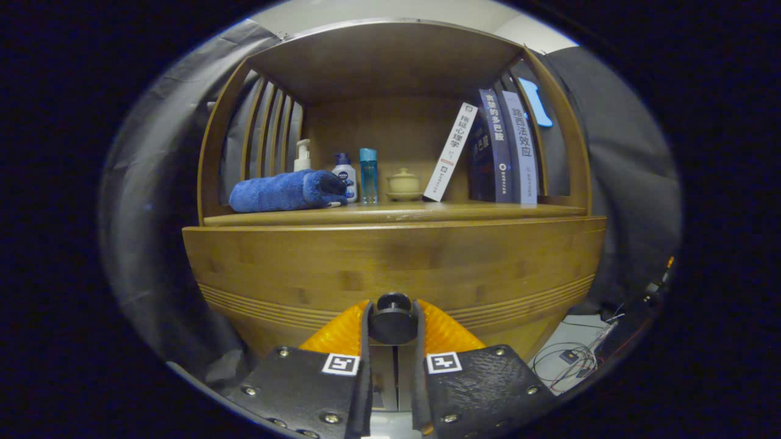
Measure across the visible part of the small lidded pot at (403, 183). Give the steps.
Actual size ~ 6.7 cm
Opposite edges: (388, 184), (419, 184)
Apparent size = 419 - 388 = 31 px
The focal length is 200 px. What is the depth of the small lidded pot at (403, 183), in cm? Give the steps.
Depth = focal length * actual size / apparent size = 200 * 6.7 / 31 = 43.2 cm
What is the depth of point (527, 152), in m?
0.257
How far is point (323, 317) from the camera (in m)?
0.169
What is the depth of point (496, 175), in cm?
30.5
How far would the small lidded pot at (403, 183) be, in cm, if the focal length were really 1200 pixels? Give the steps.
Depth = focal length * actual size / apparent size = 1200 * 6.7 / 31 = 259.4 cm
